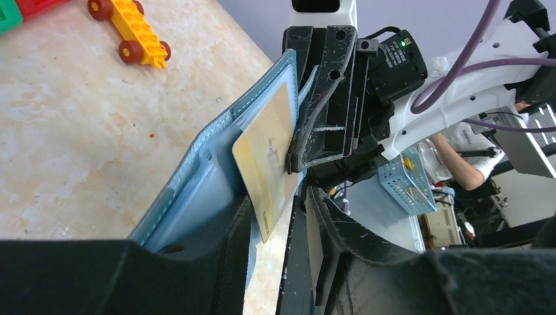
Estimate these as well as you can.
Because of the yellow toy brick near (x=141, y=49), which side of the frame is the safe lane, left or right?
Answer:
Right
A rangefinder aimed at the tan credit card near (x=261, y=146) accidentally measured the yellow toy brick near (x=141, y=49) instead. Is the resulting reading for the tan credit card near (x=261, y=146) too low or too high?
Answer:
Too high
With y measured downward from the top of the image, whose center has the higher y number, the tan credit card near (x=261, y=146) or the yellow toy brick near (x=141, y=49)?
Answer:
The tan credit card
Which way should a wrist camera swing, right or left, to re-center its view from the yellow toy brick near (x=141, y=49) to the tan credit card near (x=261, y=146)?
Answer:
Right
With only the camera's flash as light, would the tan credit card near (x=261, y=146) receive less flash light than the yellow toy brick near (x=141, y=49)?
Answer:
No
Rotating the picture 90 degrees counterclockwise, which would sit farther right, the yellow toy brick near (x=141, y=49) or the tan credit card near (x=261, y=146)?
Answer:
The tan credit card
